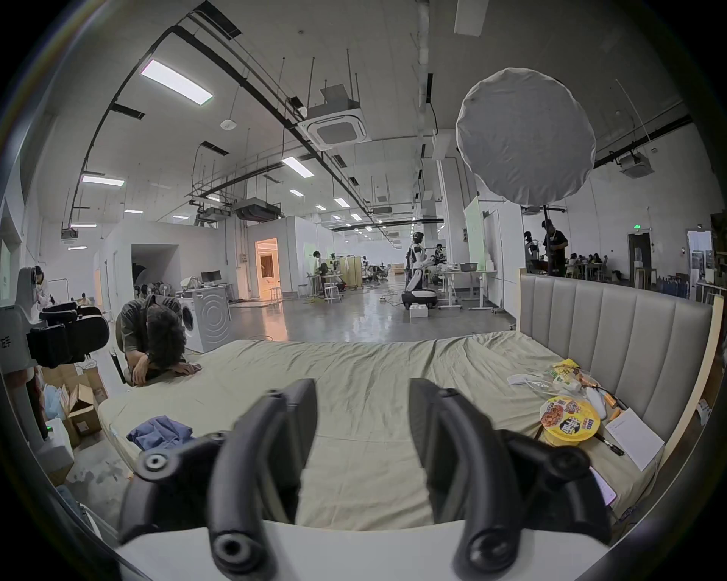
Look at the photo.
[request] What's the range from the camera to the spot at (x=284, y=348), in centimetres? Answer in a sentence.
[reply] The spot at (x=284, y=348) sits 122 cm from the camera.
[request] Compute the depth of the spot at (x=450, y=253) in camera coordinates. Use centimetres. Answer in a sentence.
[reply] The scene depth at the spot at (x=450, y=253) is 565 cm.
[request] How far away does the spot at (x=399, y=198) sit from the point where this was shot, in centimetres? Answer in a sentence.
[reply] The spot at (x=399, y=198) has a depth from the camera of 759 cm.
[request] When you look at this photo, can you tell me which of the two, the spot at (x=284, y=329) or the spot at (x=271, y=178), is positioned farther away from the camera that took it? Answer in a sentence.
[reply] Between the spot at (x=284, y=329) and the spot at (x=271, y=178), the more distant from the lens is the spot at (x=271, y=178).
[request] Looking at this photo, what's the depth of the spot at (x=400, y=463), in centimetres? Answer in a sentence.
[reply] Seen from the camera, the spot at (x=400, y=463) lies at a depth of 39 cm.
